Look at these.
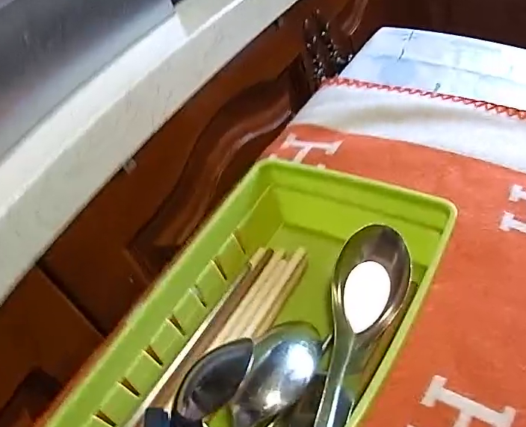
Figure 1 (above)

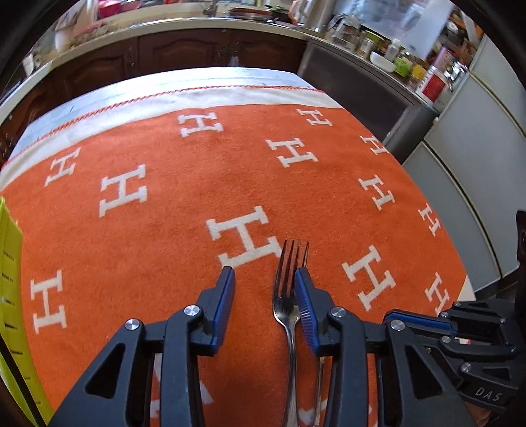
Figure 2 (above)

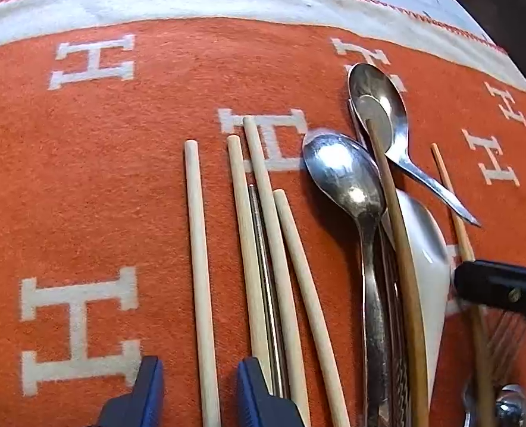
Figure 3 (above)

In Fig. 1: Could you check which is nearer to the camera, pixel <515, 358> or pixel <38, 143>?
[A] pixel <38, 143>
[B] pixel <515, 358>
B
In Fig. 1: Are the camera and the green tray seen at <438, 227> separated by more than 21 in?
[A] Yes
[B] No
B
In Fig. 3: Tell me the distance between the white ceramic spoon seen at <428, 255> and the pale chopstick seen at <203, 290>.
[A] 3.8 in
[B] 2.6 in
A
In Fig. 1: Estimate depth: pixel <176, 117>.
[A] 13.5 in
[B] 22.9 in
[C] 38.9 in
A
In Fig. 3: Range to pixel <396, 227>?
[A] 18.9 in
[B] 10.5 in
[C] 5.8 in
C
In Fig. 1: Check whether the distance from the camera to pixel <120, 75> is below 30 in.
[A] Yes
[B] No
A
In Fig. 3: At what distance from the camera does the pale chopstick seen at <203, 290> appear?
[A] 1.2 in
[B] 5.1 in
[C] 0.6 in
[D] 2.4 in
B
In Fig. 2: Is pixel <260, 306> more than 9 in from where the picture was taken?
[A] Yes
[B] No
B
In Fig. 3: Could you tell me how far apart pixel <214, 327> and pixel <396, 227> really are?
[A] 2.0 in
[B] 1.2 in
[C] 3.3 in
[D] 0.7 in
C
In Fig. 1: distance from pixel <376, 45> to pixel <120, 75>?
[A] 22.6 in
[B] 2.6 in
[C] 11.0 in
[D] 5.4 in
C
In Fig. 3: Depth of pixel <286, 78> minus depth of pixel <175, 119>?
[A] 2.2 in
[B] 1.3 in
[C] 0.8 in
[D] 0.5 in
B
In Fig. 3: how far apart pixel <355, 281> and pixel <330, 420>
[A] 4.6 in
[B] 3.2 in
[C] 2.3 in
C
